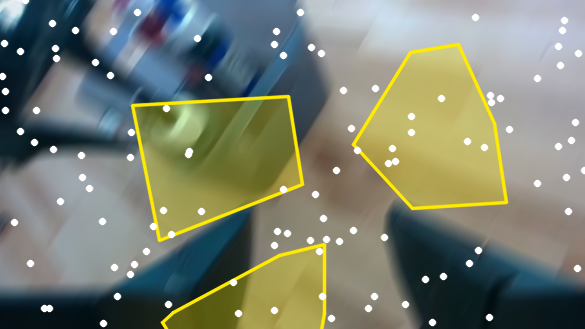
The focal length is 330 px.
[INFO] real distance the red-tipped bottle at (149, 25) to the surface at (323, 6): 6.3 inches.
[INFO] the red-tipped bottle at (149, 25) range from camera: 11.0 inches.
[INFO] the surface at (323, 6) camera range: 12.4 inches.
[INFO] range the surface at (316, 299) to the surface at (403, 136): 5.0 inches.
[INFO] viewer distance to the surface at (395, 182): 8.7 inches.
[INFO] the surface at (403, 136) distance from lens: 9.0 inches.
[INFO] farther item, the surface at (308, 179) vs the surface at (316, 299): The surface at (308, 179).
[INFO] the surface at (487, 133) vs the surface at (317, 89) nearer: The surface at (487, 133).
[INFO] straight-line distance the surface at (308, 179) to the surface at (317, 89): 2.6 inches.
